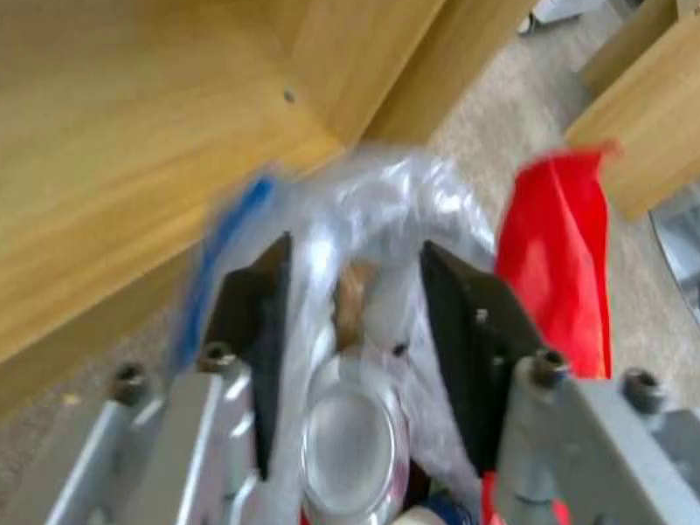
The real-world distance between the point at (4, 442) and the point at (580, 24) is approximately 189 cm.
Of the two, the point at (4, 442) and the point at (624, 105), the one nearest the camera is the point at (4, 442).
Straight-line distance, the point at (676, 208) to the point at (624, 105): 47 cm.
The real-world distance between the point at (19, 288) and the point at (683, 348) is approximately 122 cm.
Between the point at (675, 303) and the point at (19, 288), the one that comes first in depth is the point at (19, 288).
